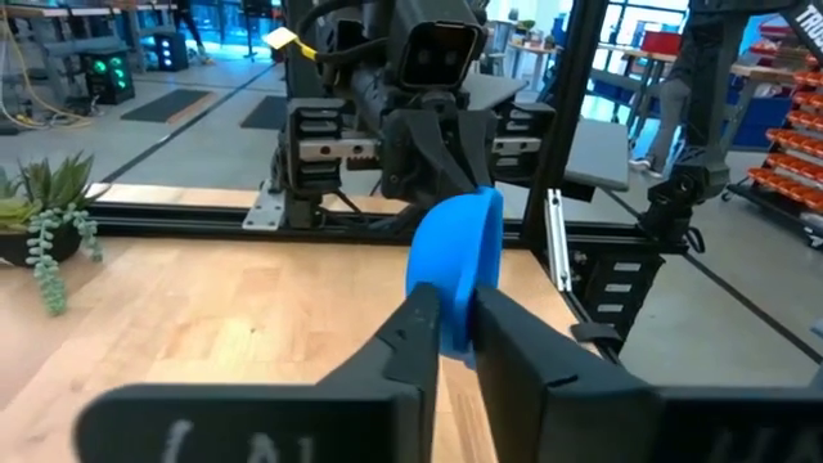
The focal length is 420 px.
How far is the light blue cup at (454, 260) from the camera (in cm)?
11.6
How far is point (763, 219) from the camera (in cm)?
310.9
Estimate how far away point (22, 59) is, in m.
3.43
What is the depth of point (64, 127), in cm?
337.5
